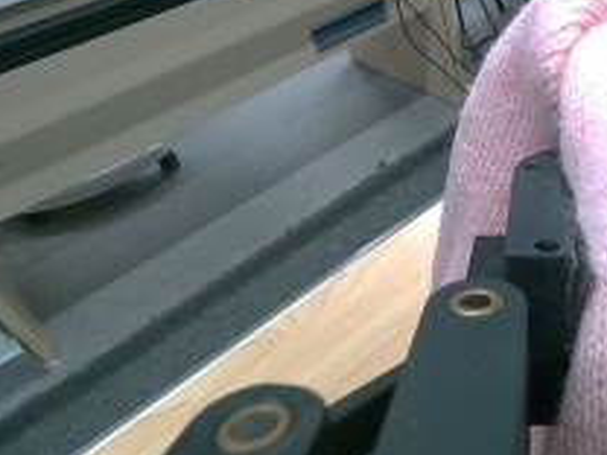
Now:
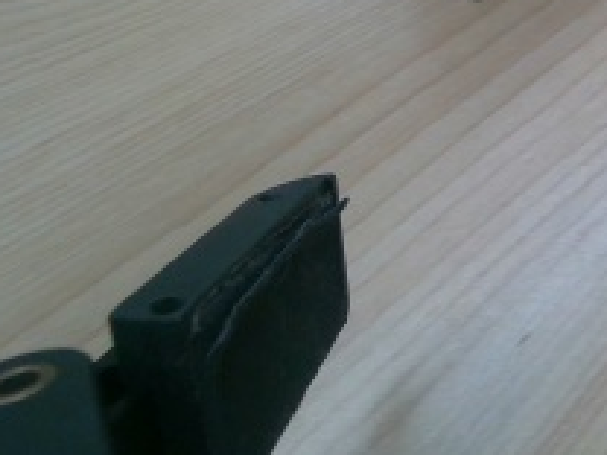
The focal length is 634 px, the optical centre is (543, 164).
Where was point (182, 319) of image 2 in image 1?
on the gripper
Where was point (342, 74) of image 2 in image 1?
out of view
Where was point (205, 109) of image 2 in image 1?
out of view
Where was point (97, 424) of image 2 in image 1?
on the gripper
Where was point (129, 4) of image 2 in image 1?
out of view
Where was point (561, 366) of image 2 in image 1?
out of view
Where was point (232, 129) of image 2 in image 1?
out of view
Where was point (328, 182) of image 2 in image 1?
on the gripper
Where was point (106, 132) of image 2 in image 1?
out of view
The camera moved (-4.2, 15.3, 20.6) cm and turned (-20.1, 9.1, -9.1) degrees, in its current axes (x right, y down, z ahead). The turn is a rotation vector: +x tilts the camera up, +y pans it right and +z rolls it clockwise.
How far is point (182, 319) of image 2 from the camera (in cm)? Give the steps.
Match in image 1: it moves with the camera, so can't triangulate
Depth by eye: about 6.0 cm
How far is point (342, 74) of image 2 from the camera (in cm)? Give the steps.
Match in image 1: out of view, so can't triangulate
Depth by eye: about 18.6 cm
